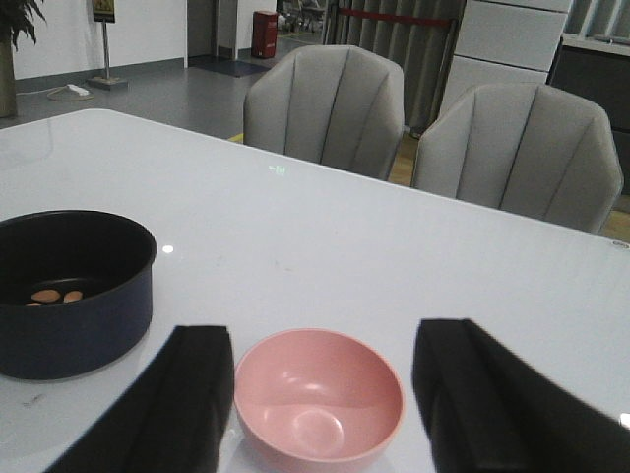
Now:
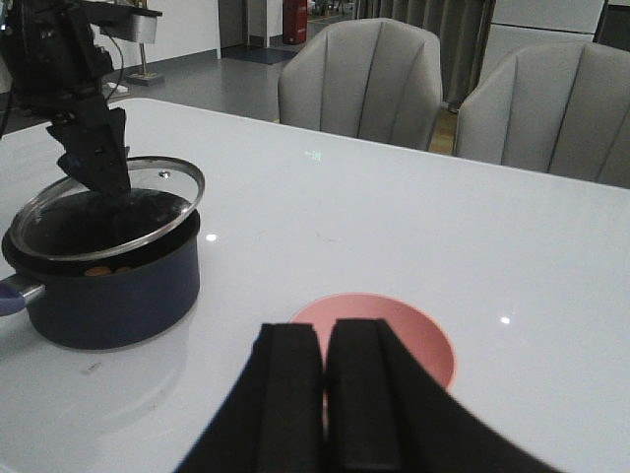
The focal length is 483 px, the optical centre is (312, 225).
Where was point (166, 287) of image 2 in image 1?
[118, 317]
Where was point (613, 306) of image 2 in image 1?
[554, 346]
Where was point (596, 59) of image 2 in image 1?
[547, 101]
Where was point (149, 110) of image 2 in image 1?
[108, 123]
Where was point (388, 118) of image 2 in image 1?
[351, 144]
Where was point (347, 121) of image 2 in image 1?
[311, 145]
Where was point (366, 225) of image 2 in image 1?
[325, 254]
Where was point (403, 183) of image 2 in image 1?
[362, 213]
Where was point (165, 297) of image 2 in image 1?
[117, 327]
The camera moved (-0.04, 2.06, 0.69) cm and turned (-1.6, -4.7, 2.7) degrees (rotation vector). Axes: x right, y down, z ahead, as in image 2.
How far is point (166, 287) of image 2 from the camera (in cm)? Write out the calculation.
Same point in image 1: (118, 317)
Lens distortion: small
Without the rotation = (118, 317) rotated by (1.6, 4.7, -2.7) degrees = (168, 309)
Parallax in y = 309 − 287 = 22 px
Pixels from centre = 309 − 225 = 84 px
Depth = (focal length × move down − pixels from centre × move ahead) / parallax = (483 × 2.06 − 84 × 0.69) / 22 = (994.98 − 57.96) / 22 = 937.02 / 22 = 42.6 cm
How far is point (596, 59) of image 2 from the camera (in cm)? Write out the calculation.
Same point in image 1: (547, 101)
Lens distortion: small
Without the rotation = (547, 101) rotated by (1.6, 4.7, -2.7) degrees = (593, 68)
Parallax in y = 68 − 59 = 9 px, too small to triangulate
Depth ≈ 112.9 cm
